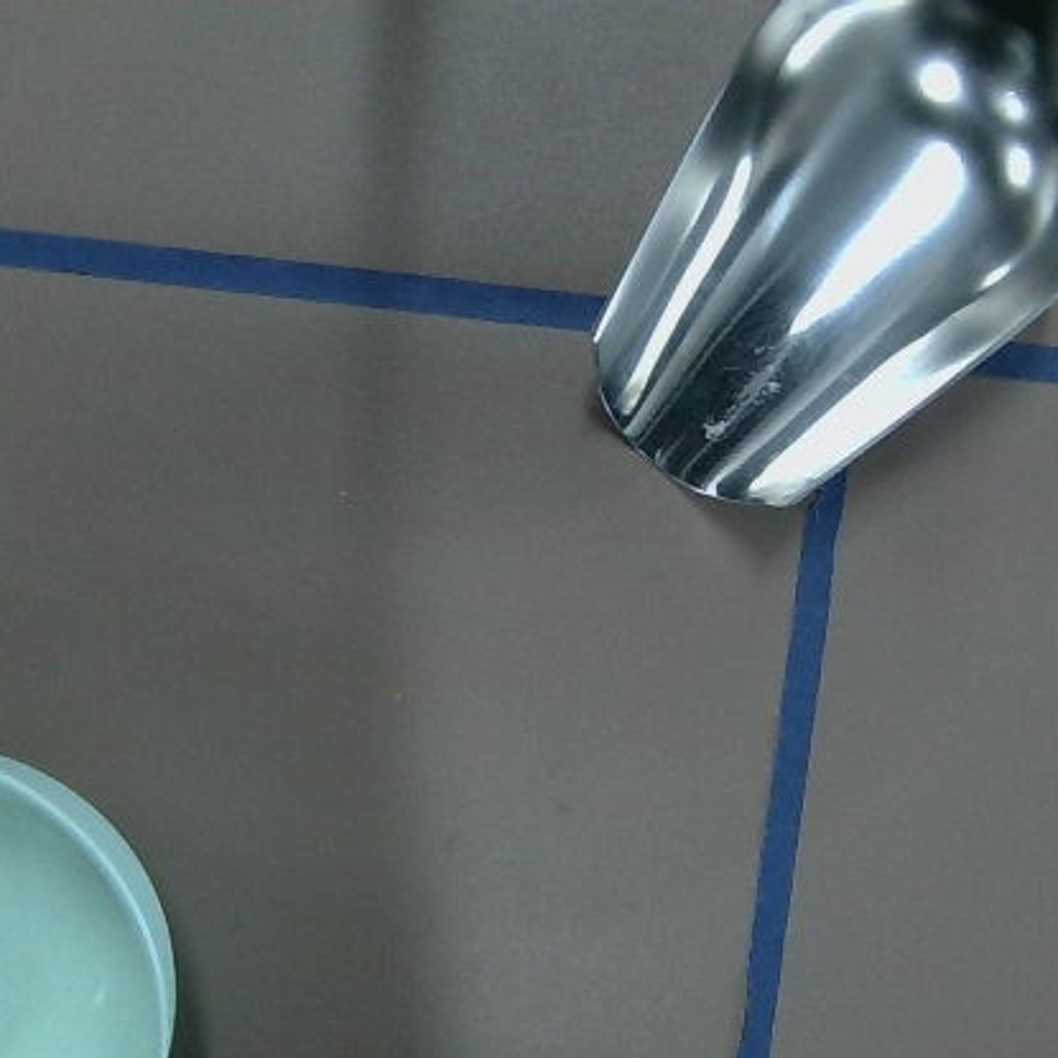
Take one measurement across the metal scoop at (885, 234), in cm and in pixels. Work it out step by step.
Actual size ≈ 9.5 cm
Endpoints: (700, 130), (1033, 317)
Size in pixels = √((1033 - 700)² + (317 - 130)²) = 382 px
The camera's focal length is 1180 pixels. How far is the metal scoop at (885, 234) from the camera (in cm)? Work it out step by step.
Distance from the camera = focal length · actual size / size in pixels = 1180 · 9.5 / 382 = 29.3 cm
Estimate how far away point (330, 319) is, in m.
0.32
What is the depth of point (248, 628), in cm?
33.1
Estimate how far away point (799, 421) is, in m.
0.31
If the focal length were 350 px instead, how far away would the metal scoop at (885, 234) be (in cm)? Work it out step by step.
Distance from the camera = focal length · actual size / size in pixels = 350 · 9.5 / 382 = 8.7 cm
